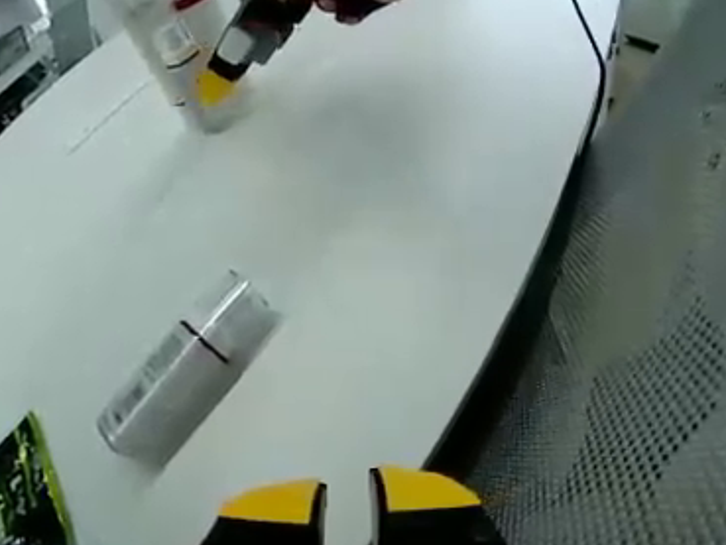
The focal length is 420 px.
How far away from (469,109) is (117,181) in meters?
0.344

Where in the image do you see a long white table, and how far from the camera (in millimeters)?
(380, 201), 270 millimeters

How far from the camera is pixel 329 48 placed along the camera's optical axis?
429 mm

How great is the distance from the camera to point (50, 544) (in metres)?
0.164

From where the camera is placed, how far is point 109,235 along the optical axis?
31.8 cm

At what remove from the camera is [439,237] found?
0.244 m

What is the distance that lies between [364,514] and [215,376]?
108 millimetres

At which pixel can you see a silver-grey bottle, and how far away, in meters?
(189,364), 0.200 meters

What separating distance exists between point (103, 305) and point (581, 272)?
1.072ft

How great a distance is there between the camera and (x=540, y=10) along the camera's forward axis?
1.365ft

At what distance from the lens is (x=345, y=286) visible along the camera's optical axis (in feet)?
0.781

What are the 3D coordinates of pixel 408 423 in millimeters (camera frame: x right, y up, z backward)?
(22, -71, -186)

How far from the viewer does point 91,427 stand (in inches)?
8.39

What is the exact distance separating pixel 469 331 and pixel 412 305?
0.112 ft

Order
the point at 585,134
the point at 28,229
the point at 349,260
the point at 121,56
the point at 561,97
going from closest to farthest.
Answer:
the point at 349,260 → the point at 585,134 → the point at 561,97 → the point at 28,229 → the point at 121,56

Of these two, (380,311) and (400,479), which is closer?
(400,479)

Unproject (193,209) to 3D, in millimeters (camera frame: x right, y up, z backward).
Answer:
(-133, 50, -307)

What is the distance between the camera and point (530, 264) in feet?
0.727

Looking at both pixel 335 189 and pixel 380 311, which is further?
pixel 335 189

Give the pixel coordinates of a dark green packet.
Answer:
(16, 500)
